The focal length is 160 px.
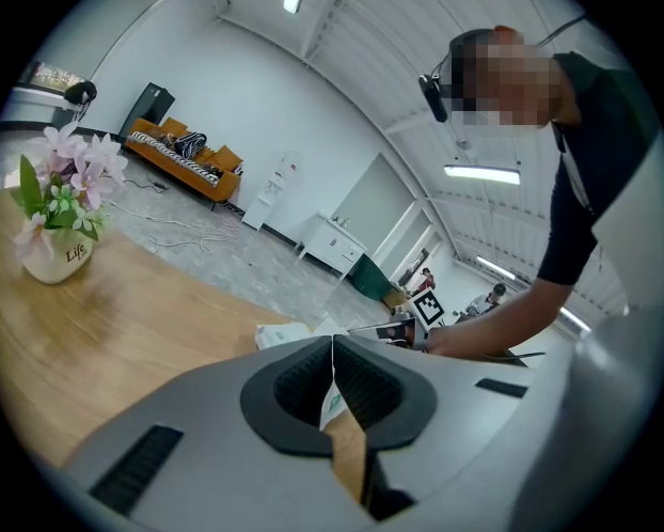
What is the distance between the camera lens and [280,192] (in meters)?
2.167

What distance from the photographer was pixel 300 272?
80.60 inches

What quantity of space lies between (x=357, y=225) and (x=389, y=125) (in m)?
2.048

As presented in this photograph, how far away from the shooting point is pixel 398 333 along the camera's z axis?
271 millimetres

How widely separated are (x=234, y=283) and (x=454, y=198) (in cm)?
403.6

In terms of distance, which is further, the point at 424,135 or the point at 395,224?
the point at 395,224

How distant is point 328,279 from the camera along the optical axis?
258.9 centimetres

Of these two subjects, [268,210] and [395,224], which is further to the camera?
[395,224]

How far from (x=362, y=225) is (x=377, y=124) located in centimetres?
198.5

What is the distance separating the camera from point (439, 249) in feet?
14.371

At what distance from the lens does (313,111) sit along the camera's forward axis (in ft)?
6.474

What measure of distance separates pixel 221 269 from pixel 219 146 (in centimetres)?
215.8

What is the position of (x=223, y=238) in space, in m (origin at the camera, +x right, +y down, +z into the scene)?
(-1.081, -0.264, 1.411)

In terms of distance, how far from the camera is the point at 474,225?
3.079m

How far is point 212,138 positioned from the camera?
1673 mm

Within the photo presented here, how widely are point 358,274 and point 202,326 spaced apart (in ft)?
10.319

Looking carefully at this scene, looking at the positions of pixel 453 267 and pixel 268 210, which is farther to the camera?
pixel 453 267

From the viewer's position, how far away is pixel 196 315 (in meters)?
0.229

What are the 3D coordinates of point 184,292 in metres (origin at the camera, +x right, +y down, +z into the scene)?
(-0.286, 0.054, 0.245)

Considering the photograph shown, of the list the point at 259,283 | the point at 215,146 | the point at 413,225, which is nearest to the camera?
the point at 259,283

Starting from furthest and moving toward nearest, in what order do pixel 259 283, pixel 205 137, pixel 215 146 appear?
1. pixel 215 146
2. pixel 205 137
3. pixel 259 283

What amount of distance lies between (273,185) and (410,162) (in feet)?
8.799

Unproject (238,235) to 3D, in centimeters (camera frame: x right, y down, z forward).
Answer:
(-110.3, -35.3, 172.0)
